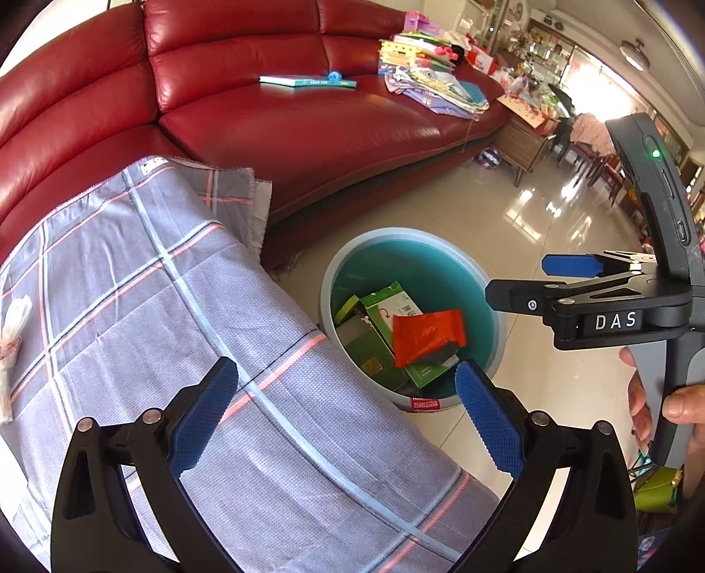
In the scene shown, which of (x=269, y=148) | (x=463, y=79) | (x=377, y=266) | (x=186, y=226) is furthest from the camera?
(x=463, y=79)

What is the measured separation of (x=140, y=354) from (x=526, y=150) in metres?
2.005

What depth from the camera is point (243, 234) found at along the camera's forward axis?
410 mm

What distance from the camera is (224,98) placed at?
0.612 m

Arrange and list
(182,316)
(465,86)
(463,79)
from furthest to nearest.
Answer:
(463,79)
(465,86)
(182,316)

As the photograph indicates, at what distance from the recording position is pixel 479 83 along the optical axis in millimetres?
1052

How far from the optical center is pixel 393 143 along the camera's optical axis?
2.093 ft

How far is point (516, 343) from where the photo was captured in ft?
2.663

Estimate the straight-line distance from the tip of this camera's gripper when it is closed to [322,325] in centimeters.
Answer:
14.1

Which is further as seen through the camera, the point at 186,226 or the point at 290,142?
the point at 290,142

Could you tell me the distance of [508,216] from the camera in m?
1.262

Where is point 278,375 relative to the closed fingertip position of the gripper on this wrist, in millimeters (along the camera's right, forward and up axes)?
(-46, 51, -28)

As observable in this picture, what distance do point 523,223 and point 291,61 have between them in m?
1.411

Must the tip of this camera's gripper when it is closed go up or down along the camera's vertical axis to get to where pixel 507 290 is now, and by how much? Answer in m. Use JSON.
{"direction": "up", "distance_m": 0.032}

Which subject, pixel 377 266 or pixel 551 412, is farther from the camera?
pixel 551 412

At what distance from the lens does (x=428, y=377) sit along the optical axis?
342 mm

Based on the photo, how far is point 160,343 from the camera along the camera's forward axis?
0.175 m

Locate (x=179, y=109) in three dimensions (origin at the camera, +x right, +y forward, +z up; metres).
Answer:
(-0.507, 0.587, 0.549)

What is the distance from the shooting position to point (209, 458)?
5.45 inches

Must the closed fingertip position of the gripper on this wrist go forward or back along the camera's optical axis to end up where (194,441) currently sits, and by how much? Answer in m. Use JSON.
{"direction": "back", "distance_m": 0.064}

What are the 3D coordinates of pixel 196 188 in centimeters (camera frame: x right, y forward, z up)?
(-23.4, 36.5, 15.6)

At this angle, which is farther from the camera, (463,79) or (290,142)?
(463,79)

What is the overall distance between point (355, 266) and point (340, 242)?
55.2 centimetres

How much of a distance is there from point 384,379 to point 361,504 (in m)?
0.209

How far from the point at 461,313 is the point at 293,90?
776 millimetres

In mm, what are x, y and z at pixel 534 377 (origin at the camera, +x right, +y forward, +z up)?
(676, 745, -320)

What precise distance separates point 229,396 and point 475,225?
1.270m
